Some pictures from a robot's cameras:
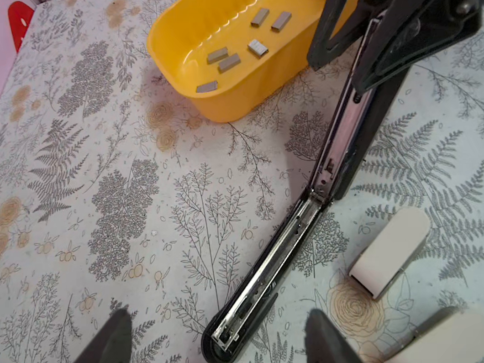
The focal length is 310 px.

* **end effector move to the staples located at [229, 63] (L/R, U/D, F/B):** Right 1.6 cm, then up 0.5 cm, then forward 32.6 cm
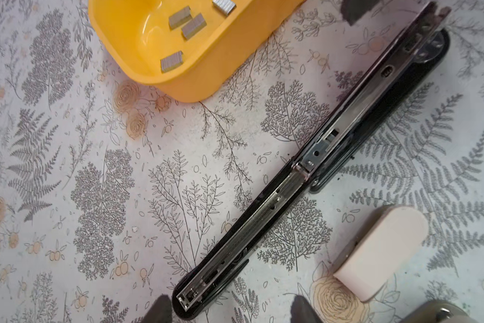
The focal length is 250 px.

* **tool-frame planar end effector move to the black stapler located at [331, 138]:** Right 7.5 cm, then up 2.0 cm
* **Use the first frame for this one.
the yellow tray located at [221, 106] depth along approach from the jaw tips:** 23.7 cm
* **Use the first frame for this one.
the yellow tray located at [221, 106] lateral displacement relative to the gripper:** Right 0.5 cm
